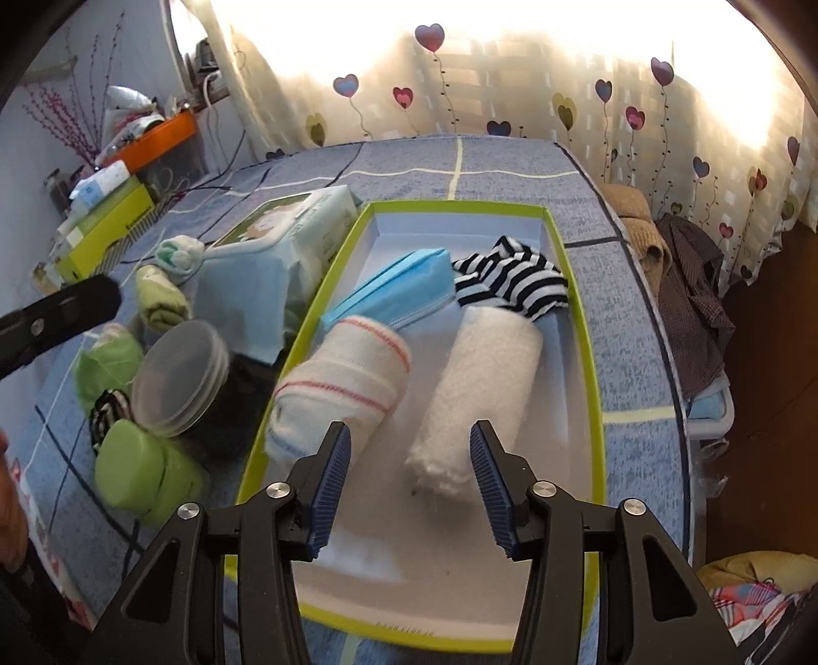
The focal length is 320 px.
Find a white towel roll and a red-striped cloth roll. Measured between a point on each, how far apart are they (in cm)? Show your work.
White towel roll: pixel (486, 389), depth: about 14.3 cm
Red-striped cloth roll: pixel (343, 389), depth: about 13.1 cm
Gap across the image: about 6.4 cm
Depth gap = 14.3 - 13.1 = 1.2 cm
Straight-line distance = sqrt(gap across the image^2 + depth gap^2) = sqrt(6.4^2 + 1.2^2) = 6.5 cm
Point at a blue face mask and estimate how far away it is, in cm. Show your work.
Location: (399, 297)
Opposite edges: (315, 333), (451, 268)
Apparent size = sqrt((451 - 315)^2 + (333 - 268)^2) = 151 px
Real size: about 9.0 cm
Distance from the camera = focal length * real size / apparent size = 320 * 9.0 / 151 = 19.1 cm
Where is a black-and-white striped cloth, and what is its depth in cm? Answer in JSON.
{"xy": [512, 287], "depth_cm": 17.3}
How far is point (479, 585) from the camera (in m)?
0.109
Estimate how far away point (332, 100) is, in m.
0.432
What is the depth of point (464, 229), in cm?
25.3
